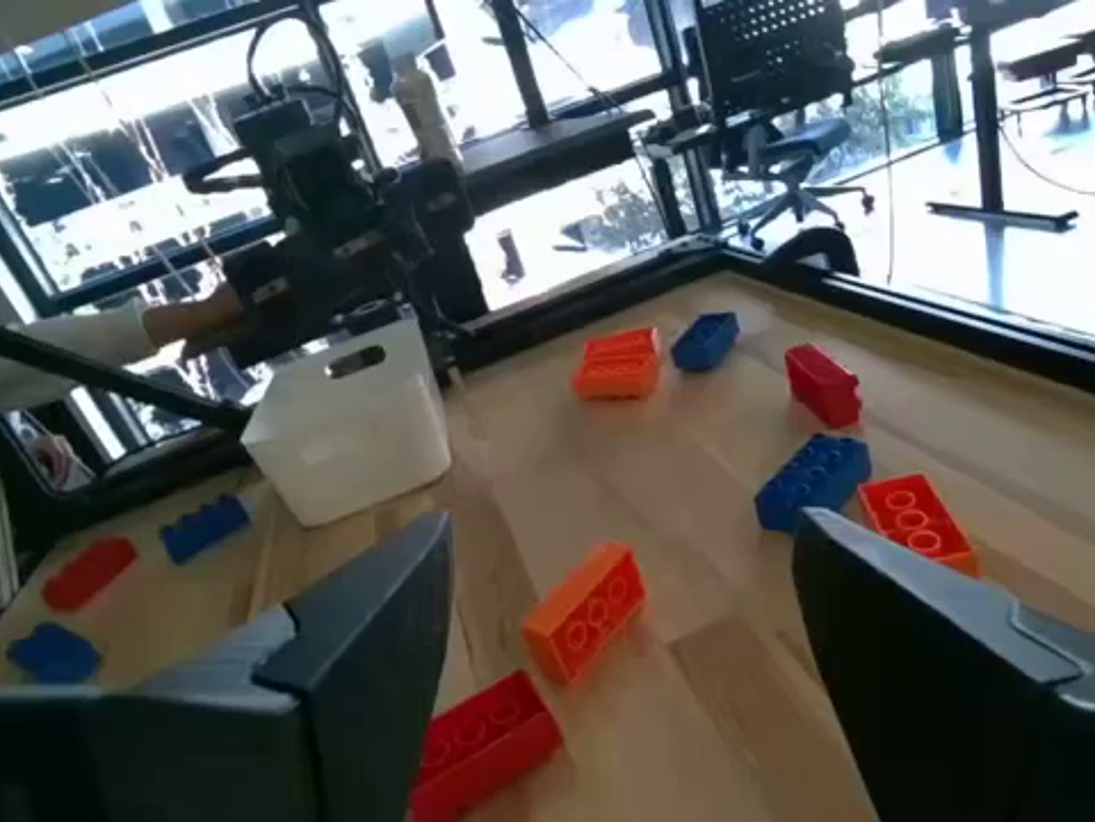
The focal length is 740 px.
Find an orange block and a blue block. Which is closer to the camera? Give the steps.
Orange block: at (580, 617), depth ≈ 34.0 cm
Blue block: at (817, 480), depth ≈ 38.1 cm
Depths: 34.0 < 38.1
Closer: orange block
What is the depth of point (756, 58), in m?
2.38
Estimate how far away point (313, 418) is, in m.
0.52
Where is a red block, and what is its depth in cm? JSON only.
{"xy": [108, 555], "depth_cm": 59.8}
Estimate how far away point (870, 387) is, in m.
0.49
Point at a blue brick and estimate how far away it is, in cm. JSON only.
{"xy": [708, 341], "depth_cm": 59.2}
